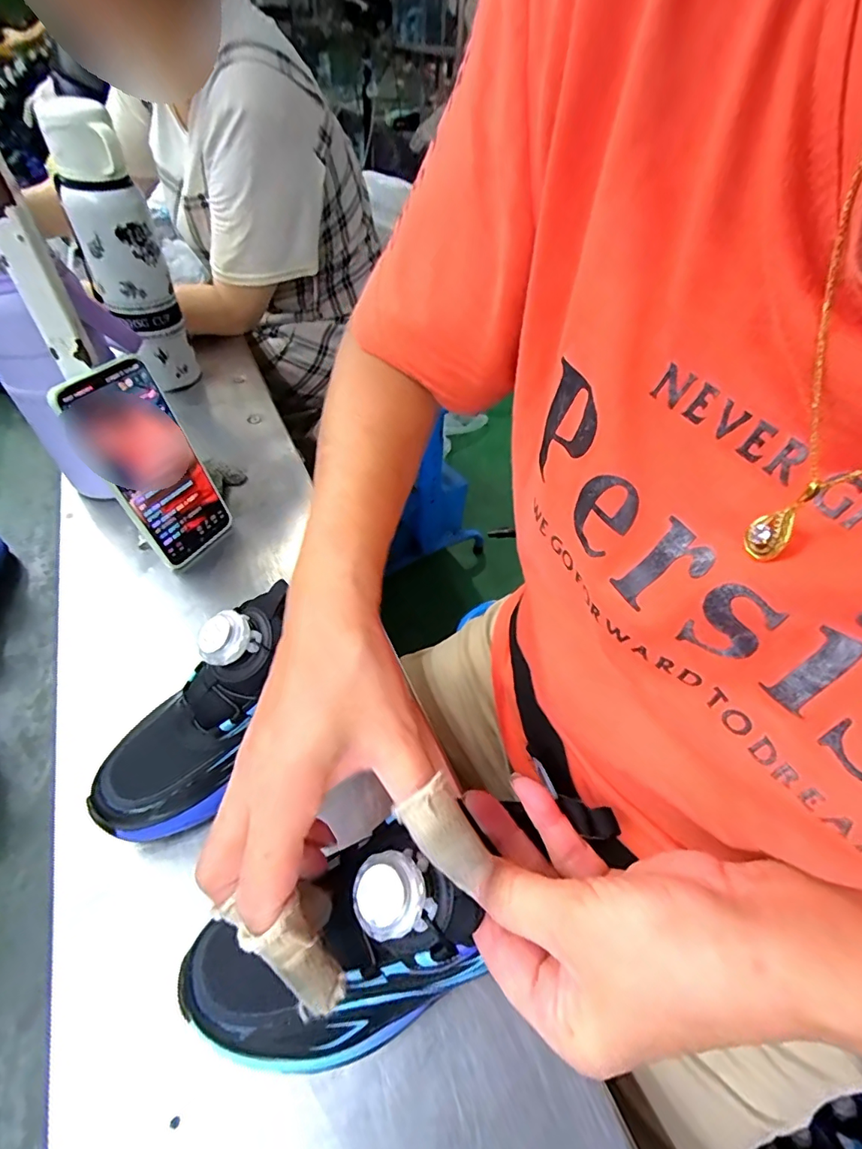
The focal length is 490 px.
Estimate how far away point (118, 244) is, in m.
0.512
